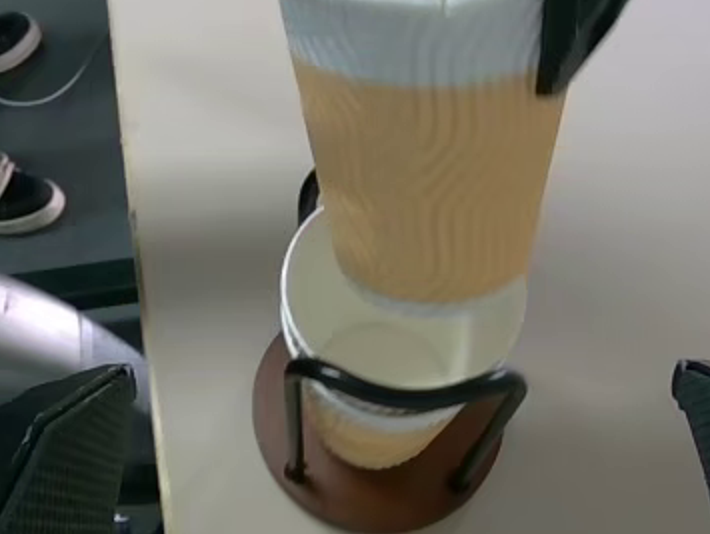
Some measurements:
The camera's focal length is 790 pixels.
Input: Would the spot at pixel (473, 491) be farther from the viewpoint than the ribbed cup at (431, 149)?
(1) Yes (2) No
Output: 1
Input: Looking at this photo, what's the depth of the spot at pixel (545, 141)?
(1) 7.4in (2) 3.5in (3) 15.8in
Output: 1
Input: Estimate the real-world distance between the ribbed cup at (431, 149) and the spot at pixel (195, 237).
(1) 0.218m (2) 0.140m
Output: 1
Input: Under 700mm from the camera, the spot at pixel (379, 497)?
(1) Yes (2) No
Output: 1
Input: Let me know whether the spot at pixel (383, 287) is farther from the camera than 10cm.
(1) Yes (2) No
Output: 1
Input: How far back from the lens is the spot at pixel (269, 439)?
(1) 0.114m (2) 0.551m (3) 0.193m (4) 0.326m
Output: 4
